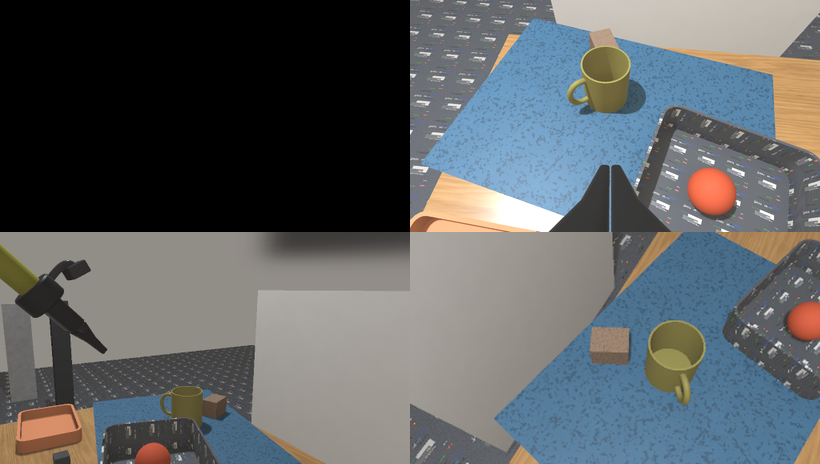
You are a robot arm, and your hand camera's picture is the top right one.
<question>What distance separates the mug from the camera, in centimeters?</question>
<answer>45.0</answer>
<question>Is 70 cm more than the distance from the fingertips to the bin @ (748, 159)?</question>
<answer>Yep</answer>
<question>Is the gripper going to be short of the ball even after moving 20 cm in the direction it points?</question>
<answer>Nope</answer>
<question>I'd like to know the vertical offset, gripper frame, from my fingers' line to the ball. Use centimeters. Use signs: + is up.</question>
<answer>-10.0</answer>
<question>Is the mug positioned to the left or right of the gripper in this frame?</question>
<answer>left</answer>
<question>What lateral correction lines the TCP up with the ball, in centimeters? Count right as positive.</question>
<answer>13.6</answer>
